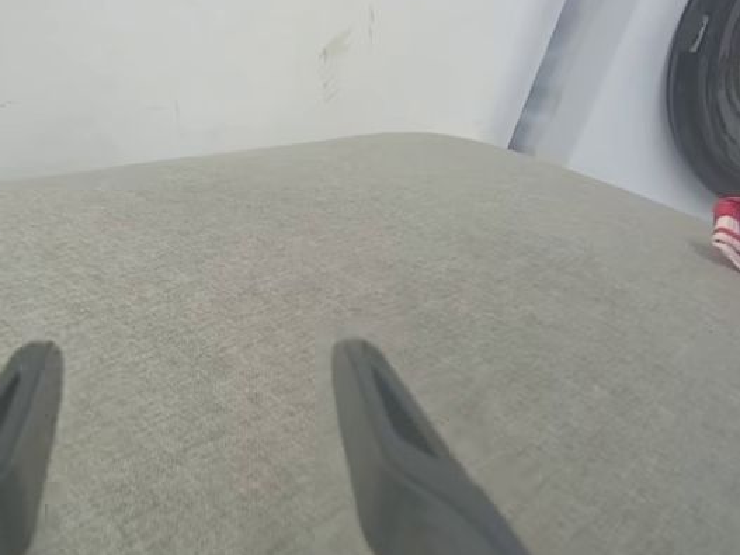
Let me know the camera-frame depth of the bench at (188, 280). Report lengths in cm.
23.5 centimeters.

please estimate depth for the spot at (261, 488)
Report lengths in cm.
15.5 centimeters.

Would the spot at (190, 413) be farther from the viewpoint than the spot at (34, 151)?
No.

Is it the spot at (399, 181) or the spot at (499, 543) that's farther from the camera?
The spot at (399, 181).

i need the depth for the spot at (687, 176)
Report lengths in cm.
108.2 centimeters.

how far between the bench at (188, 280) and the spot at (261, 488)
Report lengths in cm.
10.1 centimeters.

